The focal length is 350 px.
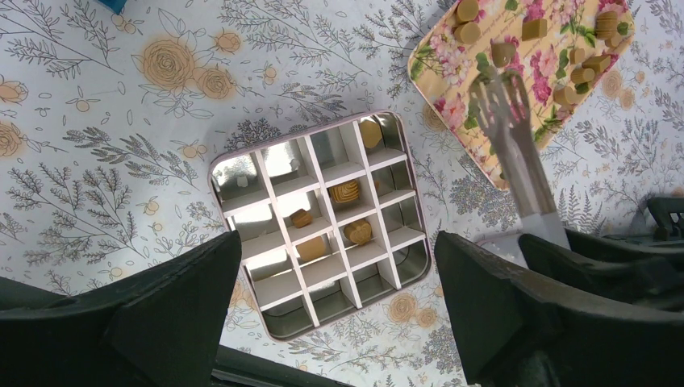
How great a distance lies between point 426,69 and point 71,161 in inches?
13.85

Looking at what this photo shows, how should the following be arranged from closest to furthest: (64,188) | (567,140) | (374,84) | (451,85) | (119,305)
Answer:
(119,305) < (64,188) < (374,84) < (451,85) < (567,140)

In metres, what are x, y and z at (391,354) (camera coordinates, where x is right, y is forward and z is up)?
(0.061, 0.438, -0.199)

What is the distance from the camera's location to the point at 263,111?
335 millimetres

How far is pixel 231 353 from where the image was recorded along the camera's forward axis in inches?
14.68

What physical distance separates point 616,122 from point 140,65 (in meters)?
0.607

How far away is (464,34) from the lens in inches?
14.88

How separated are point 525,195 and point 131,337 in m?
0.302

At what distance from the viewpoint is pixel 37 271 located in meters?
0.297

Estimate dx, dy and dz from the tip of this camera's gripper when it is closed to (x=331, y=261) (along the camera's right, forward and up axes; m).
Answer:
(-0.011, 0.206, -0.047)

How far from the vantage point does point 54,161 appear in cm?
28.7

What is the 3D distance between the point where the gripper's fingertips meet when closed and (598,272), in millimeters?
180

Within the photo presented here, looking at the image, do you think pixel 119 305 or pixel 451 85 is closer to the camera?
pixel 119 305

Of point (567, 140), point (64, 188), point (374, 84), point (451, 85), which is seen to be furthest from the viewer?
point (567, 140)

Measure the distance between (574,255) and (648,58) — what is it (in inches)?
17.33

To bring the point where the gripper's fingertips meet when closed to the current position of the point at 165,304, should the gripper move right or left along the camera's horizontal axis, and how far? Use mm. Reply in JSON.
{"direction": "left", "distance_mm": 43}

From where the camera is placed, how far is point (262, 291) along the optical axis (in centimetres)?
33.5

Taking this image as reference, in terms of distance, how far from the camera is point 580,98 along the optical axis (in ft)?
1.472

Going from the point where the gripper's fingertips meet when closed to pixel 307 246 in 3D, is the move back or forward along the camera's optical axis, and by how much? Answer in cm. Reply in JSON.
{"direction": "forward", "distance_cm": 20.2}

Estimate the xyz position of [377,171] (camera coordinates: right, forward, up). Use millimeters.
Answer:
(36, 372, 28)

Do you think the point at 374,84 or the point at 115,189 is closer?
the point at 115,189

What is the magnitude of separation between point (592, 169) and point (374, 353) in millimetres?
405

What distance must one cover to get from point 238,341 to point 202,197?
6.26 inches

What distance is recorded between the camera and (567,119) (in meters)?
0.445

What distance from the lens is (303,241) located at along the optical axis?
31.7 cm

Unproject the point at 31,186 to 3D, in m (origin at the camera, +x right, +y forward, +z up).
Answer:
(-0.260, 0.285, 0.009)
